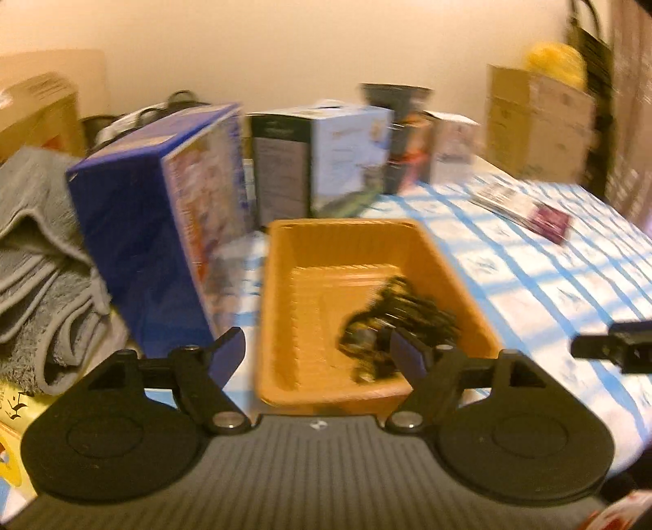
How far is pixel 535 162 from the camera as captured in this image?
826 mm

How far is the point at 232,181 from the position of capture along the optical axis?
1.130 feet

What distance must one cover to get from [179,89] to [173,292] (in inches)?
45.55

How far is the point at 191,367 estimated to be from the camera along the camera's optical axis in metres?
0.082

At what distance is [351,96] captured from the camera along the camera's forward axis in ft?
3.729

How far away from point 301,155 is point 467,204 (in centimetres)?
44.6

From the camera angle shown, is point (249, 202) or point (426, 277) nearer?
point (426, 277)

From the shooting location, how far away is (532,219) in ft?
1.795

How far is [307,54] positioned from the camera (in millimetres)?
1017

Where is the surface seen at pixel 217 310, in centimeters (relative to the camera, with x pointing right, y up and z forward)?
(-9.3, -4.9, 27.0)

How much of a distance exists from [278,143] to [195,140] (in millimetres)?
200

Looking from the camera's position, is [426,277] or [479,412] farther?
[426,277]

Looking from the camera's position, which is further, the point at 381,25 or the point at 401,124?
the point at 381,25

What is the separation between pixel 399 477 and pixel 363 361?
0.850 ft

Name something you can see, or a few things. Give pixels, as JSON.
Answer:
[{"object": "grey towel", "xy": [36, 253]}, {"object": "orange plastic tray", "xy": [285, 310]}]

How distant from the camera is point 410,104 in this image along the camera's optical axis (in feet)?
1.832

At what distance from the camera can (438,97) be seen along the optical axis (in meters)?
1.165

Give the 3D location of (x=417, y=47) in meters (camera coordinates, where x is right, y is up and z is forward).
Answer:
(0.431, 0.905, 1.029)
